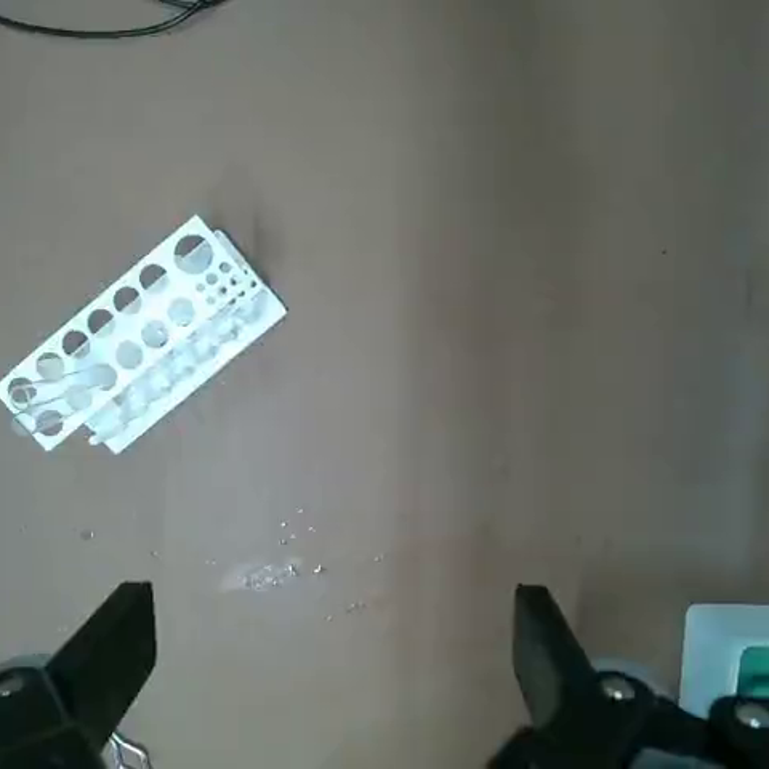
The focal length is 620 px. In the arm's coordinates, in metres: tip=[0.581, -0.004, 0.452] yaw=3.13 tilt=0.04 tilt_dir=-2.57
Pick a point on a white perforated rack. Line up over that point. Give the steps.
White perforated rack: at (185, 311)
Going straight down, the gripper lands at: (355, 396)
Offset right in the picture: about -0.136 m
Offset up in the picture: about 0.080 m
Picture right, in the arm's axes = (cos(yaw), sin(yaw)) = (cos(3.13), sin(3.13)) = (-1.000, 0.012)
Picture up, in the arm's axes = (-sin(yaw), cos(yaw)) = (-0.012, -1.000)
Move = offset right * picture right + offset up * picture up = -0.136 * (-1.000, 0.012) + 0.080 * (-0.012, -1.000) = (0.135, -0.082) m
Goal = tip + move = (0.581, -0.004) + (0.135, -0.082) = (0.716, -0.086) m
Distance to move = sqrt(0.135^2 + (-0.082)^2) = 0.158 m
Lined up already (within 0.02 m)? 0.158 >= 0.02, so no
